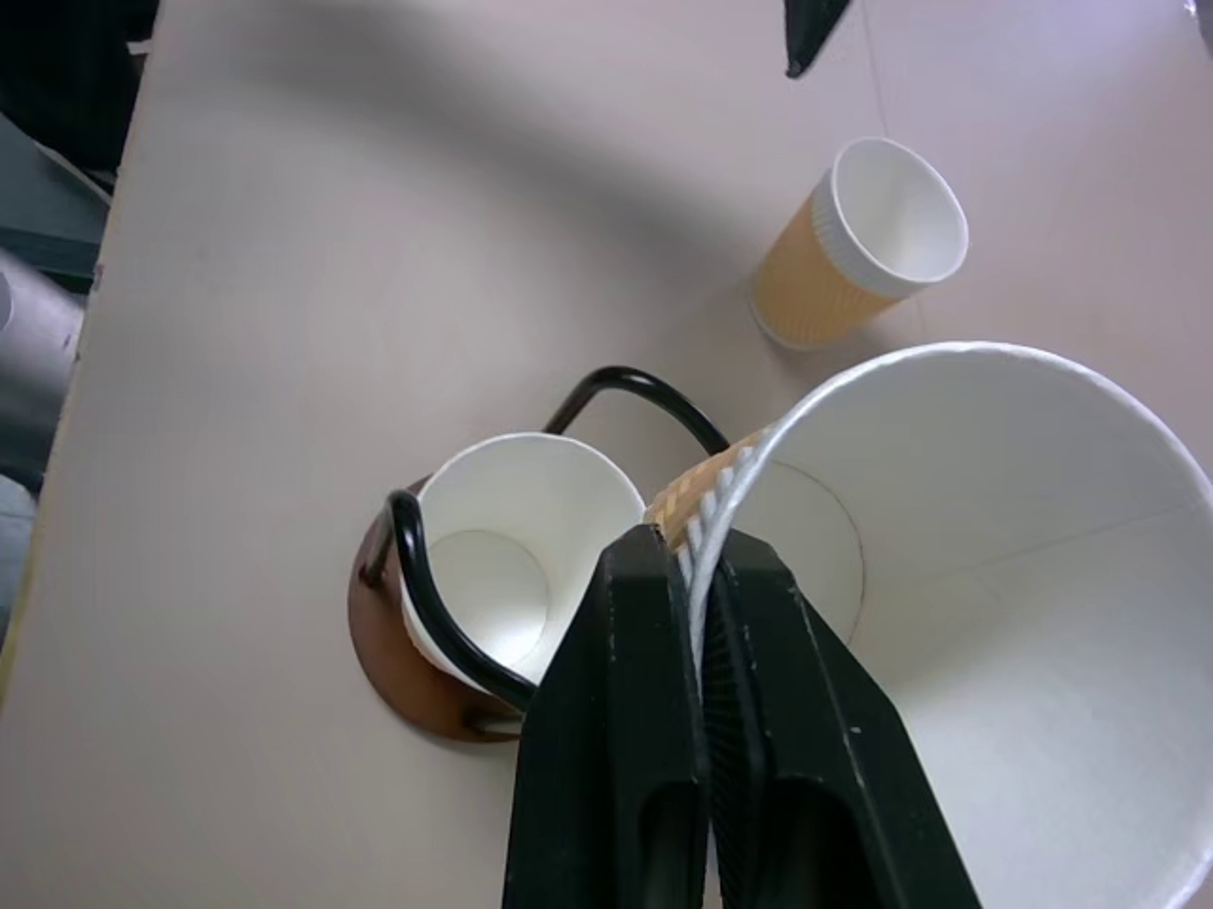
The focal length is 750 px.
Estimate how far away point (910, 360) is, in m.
0.08
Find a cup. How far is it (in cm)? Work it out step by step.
Location: (878, 235)
Opposite edges: (816, 186), (883, 307)
Apparent size = sqrt((883 - 816)^2 + (307 - 186)^2) = 138 px
True size: about 6.0 cm
Depth = focal length * true size / apparent size = 750 * 6.0 / 138 = 32.6 cm
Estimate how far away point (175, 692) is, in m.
0.24
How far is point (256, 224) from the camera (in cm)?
30.3
